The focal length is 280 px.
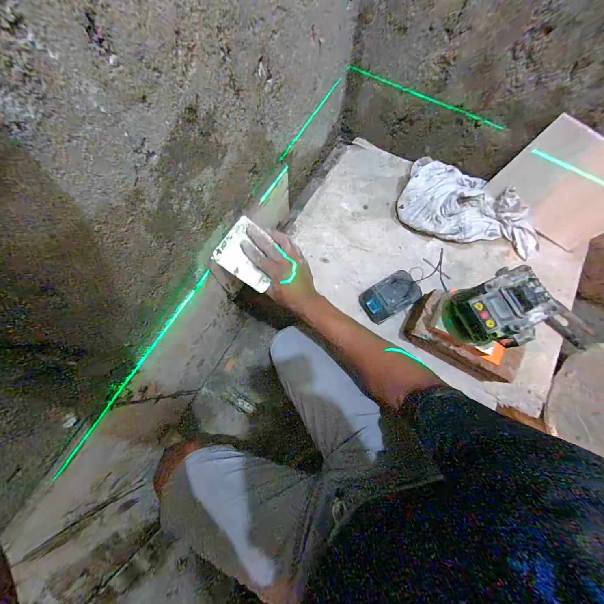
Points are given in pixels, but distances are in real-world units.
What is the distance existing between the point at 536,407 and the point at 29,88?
81.0cm

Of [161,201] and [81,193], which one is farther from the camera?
[161,201]

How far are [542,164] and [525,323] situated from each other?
0.461 metres

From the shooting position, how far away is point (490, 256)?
640 mm

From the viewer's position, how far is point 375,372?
47.6 cm

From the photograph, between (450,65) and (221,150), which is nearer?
(221,150)

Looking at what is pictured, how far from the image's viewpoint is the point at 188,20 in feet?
0.807

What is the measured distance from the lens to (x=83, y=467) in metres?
0.514

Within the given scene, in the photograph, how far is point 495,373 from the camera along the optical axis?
0.480 m

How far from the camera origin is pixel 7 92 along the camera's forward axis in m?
0.169

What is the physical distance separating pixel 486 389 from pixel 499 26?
0.629 m

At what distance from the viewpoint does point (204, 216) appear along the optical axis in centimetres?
40.6

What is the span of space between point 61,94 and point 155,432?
0.688 m

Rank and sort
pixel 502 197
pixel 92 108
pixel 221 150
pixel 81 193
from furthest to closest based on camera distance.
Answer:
pixel 502 197, pixel 221 150, pixel 81 193, pixel 92 108

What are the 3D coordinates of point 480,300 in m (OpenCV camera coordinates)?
(0.243, -0.001, 0.376)

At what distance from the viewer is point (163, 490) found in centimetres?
63.7

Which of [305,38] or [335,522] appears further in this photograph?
[335,522]

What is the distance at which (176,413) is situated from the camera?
725mm

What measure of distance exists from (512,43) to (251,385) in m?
0.900

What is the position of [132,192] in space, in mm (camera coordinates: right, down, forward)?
(-172, -111, 281)

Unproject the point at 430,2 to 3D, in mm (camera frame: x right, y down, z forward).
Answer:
(211, -494, 458)

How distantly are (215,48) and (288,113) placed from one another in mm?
213

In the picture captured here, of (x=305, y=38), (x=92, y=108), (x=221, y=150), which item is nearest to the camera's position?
(x=92, y=108)
